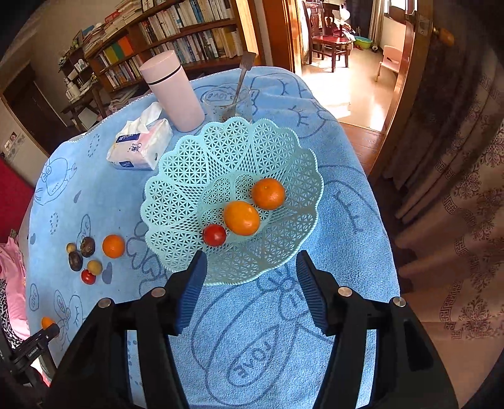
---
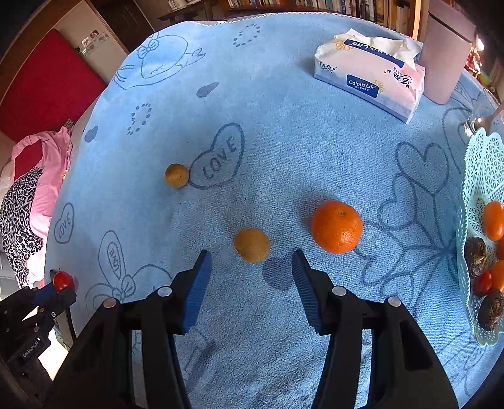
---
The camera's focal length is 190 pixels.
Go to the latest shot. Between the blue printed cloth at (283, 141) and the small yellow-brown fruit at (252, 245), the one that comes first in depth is the small yellow-brown fruit.
